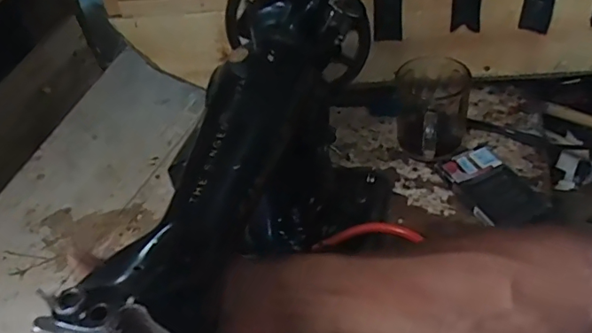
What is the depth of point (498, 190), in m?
0.479
